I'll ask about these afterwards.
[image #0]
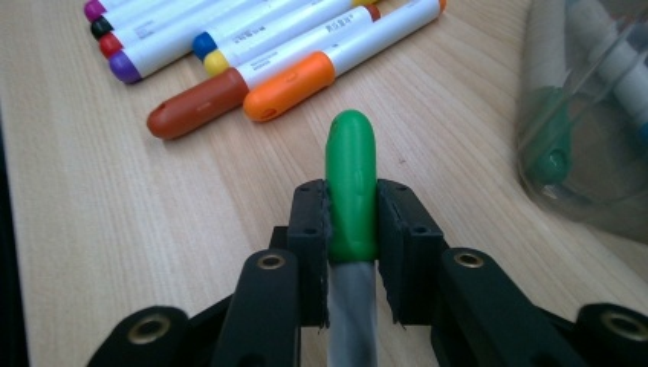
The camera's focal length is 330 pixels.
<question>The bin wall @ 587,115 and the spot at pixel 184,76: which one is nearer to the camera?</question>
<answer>The bin wall @ 587,115.</answer>
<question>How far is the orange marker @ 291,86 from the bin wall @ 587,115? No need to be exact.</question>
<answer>113 millimetres.</answer>
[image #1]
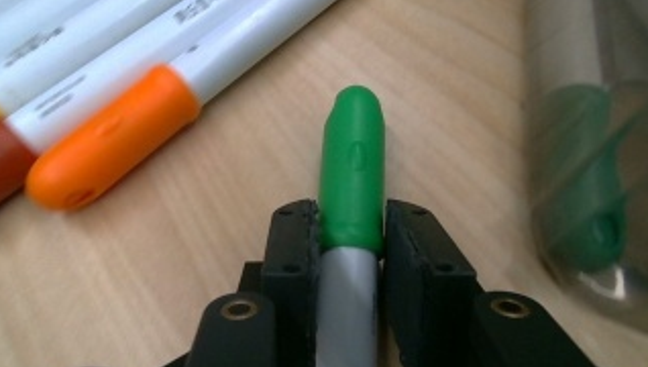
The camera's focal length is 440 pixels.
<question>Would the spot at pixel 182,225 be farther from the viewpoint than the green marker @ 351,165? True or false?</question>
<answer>True.</answer>
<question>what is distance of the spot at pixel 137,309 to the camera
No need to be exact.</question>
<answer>106 millimetres.</answer>
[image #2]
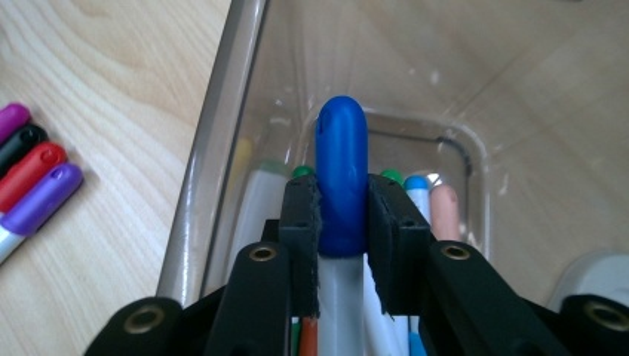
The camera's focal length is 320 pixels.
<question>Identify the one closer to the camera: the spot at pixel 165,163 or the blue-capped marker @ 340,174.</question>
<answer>The blue-capped marker @ 340,174.</answer>
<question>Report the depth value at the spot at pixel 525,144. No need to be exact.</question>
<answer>224 millimetres.</answer>
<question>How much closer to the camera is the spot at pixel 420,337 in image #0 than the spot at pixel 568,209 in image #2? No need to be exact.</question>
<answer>95 millimetres.</answer>
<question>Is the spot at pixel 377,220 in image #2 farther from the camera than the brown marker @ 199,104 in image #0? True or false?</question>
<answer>False.</answer>
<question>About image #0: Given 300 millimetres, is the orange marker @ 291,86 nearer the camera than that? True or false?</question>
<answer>True.</answer>
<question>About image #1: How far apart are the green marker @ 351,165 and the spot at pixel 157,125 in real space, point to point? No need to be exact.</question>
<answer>55 millimetres.</answer>
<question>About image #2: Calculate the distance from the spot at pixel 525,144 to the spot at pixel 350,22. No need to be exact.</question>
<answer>153 millimetres.</answer>
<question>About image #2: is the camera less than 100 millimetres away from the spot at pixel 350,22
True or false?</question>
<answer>False.</answer>
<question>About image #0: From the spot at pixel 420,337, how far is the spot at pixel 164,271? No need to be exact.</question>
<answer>100 millimetres.</answer>
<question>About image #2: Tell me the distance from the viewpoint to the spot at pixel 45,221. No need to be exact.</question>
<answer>195 millimetres.</answer>
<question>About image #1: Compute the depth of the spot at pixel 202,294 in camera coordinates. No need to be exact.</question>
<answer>108 millimetres.</answer>
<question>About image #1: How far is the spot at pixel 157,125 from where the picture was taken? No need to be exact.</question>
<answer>116 millimetres.</answer>
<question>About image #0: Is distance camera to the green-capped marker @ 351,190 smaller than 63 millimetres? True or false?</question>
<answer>False.</answer>
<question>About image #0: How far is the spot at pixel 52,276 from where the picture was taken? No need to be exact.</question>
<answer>127 millimetres.</answer>
